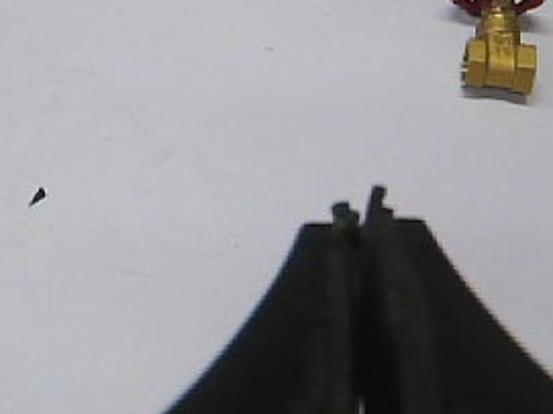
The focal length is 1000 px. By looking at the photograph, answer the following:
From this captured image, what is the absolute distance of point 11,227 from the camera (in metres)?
0.423

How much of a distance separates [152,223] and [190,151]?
4.3cm

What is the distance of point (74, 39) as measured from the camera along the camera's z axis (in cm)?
50.1

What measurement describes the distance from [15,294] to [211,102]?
129mm

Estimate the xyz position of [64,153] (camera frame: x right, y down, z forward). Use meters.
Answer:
(-0.093, -0.024, 0.451)

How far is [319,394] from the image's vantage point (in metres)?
0.082

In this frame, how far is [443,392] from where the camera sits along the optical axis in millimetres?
82

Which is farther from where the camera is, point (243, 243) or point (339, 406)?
point (243, 243)

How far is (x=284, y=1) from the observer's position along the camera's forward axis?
1.744 ft

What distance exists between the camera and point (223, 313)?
401 millimetres

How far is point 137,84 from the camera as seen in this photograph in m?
0.481

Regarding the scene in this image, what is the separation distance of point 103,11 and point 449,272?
17.17 inches

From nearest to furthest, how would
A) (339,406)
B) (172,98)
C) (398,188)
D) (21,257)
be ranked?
(339,406)
(21,257)
(398,188)
(172,98)

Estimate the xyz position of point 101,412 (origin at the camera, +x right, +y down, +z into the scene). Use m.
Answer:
(-0.060, 0.070, 0.372)

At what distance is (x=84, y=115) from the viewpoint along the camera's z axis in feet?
1.529

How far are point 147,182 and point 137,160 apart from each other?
0.047ft

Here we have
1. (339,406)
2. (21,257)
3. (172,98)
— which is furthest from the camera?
(172,98)

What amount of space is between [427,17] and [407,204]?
0.441 ft

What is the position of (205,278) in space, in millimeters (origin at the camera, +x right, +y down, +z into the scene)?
(-28, 28, 411)

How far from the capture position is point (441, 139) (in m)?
0.469

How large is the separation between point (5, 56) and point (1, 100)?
3.2 centimetres

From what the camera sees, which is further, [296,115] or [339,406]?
[296,115]
